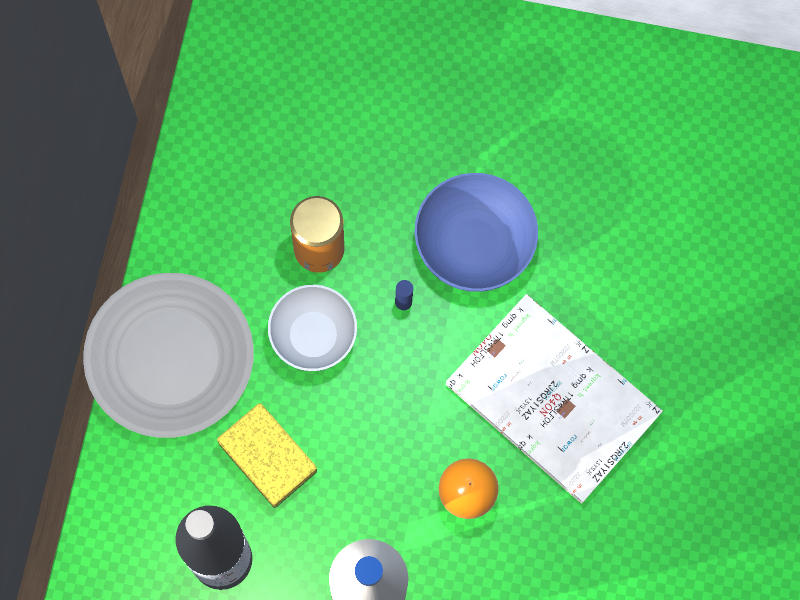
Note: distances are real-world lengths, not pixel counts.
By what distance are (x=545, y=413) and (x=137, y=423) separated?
0.514 meters

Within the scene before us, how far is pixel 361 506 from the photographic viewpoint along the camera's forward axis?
2.206 metres

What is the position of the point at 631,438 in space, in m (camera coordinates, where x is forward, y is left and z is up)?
(2.219, -0.292, -0.175)

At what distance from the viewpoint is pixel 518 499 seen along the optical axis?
2212 millimetres

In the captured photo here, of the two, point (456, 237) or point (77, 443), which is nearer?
point (456, 237)

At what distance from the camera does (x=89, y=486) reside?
2207 mm

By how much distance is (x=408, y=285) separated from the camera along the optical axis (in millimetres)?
2216

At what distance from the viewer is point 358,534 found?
2.197m

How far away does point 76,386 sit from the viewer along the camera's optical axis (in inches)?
121.18

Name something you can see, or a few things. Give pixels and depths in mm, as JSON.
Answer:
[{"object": "bowl", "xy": [476, 232], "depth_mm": 2301}, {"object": "plate", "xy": [168, 355], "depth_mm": 2250}]

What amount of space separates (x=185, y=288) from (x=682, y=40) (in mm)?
750

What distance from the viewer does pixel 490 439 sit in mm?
2232

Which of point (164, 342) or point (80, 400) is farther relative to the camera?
point (80, 400)

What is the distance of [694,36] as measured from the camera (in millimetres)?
2385

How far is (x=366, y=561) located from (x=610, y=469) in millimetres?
451

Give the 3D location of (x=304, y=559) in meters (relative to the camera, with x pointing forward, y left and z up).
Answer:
(2.187, 0.119, -0.323)

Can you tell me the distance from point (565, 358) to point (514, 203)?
21.4 cm

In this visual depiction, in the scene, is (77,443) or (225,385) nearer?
(225,385)
